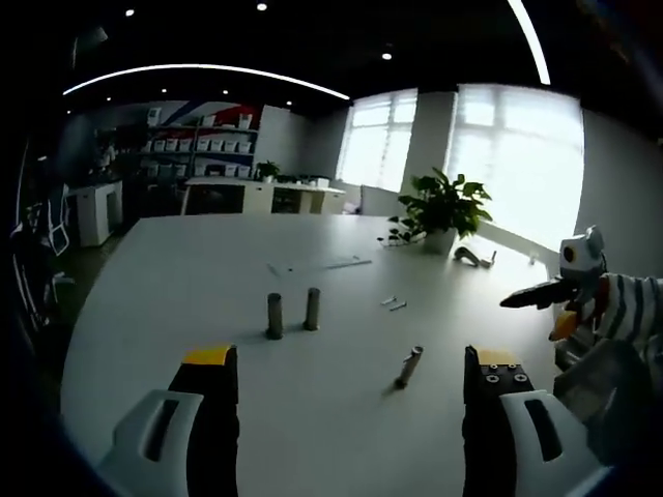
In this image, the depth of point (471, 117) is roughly 2.036 m.
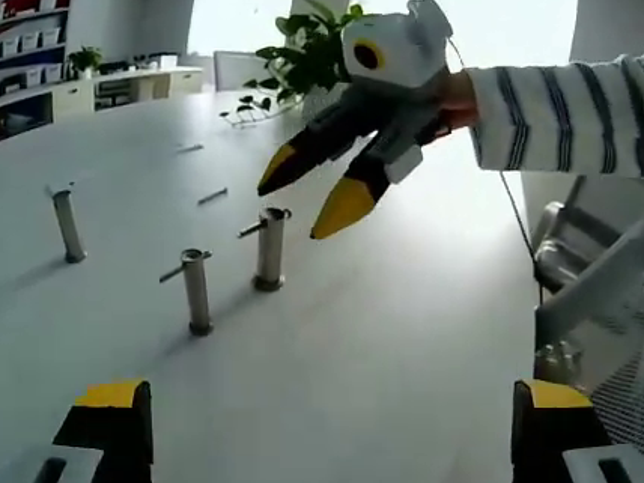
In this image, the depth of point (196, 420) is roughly 0.151 m.
